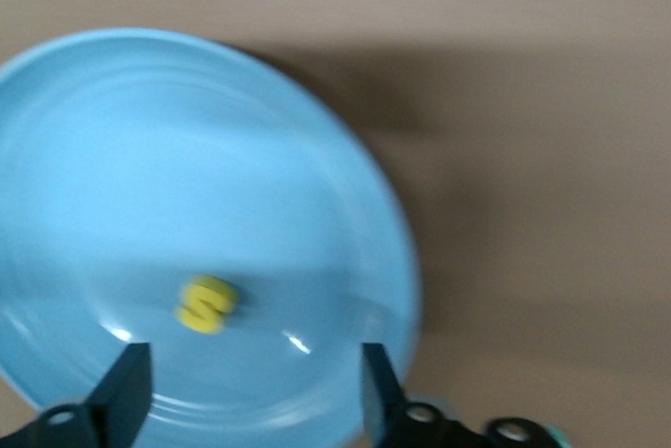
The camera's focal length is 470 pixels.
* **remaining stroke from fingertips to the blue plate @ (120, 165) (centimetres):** 3
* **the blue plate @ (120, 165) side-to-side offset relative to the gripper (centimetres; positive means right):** -6
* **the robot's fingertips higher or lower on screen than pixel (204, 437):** higher
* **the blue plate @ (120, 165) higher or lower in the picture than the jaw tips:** higher
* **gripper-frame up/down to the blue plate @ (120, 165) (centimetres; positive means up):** 7
